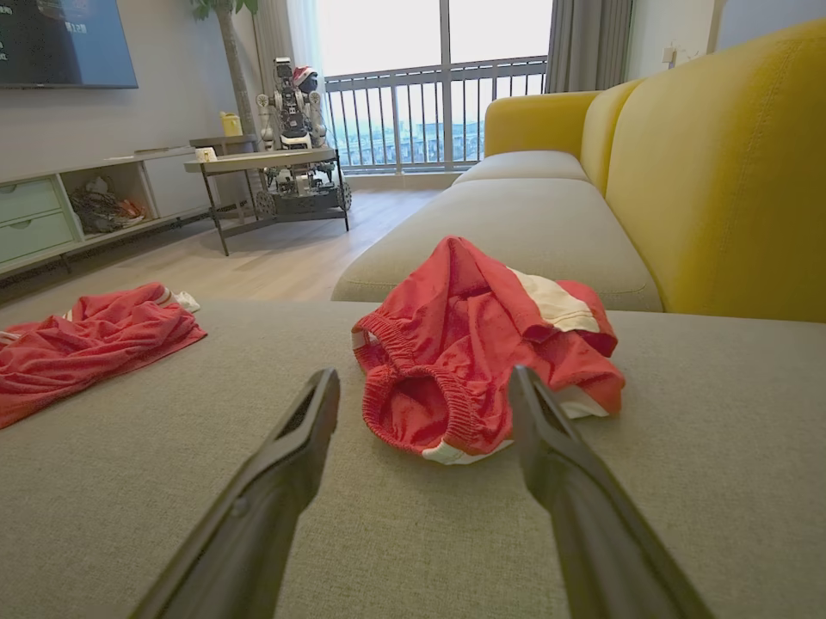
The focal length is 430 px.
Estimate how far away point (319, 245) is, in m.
2.354
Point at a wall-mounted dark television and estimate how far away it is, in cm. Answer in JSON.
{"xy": [35, 28], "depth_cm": 202.6}
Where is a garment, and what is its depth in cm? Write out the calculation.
Pixel: (475, 316)
Edges: (366, 381), (599, 301)
Size in the image = sqrt((599 - 366)**2 + (381 - 301)**2) = 246 px
Physical size ~ 19.2 cm
Distance from the camera = focal length * physical size / size in the image = 430 * 19.2 / 246 = 33.6 cm
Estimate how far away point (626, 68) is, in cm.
296.0
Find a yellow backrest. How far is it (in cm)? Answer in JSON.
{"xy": [789, 168], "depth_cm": 48.4}
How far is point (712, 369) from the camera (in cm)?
35.0
